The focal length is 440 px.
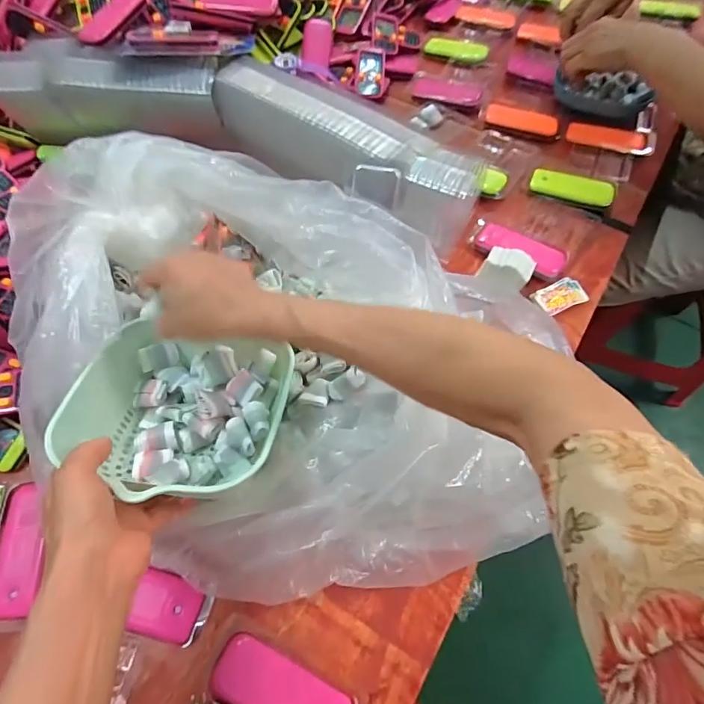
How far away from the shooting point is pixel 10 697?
0.677 feet

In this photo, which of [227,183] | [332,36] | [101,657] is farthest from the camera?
[332,36]

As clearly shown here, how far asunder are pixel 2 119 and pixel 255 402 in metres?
0.606

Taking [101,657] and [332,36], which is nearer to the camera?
[101,657]

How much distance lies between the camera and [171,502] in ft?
1.134

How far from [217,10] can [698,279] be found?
0.850m

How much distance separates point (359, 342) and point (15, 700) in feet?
0.801

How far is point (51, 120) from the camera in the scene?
1.886 ft

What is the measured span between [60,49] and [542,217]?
65.1 centimetres

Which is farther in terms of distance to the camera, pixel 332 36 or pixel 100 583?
pixel 332 36

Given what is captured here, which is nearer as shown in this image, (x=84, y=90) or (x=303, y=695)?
(x=303, y=695)

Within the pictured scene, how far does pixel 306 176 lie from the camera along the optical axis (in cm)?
55.3

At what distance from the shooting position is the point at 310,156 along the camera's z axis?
20.42 inches

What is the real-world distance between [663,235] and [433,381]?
2.326ft

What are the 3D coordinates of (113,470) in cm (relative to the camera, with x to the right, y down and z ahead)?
(-19.6, 9.7, 36.4)

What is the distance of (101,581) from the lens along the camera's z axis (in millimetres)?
244

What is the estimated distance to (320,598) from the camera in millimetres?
375

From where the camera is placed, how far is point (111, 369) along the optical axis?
36.9 centimetres

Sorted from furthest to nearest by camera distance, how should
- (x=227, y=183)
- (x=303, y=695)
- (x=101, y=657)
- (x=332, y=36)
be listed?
(x=332, y=36) → (x=227, y=183) → (x=303, y=695) → (x=101, y=657)

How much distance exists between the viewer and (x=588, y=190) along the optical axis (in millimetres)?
586

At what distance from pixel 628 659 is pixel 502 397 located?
4.91 inches

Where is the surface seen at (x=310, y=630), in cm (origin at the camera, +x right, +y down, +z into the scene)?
(-3.5, 23.2, 36.8)

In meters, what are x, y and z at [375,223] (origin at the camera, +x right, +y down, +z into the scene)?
(0.021, -0.116, 0.399)
